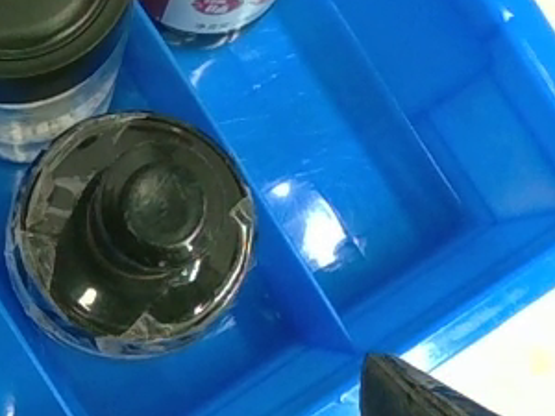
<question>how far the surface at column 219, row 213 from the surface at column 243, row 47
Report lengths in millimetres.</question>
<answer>144 mm.</answer>
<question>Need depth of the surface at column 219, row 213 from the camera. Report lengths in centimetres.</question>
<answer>18.0 cm.</answer>
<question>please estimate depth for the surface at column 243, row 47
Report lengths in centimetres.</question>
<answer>31.0 cm.</answer>
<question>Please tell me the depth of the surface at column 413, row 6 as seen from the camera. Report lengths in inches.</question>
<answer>10.9 in.</answer>
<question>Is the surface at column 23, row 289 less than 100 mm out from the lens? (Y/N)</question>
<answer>N.</answer>
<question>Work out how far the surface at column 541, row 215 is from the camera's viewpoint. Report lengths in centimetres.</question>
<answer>27.8 cm.</answer>
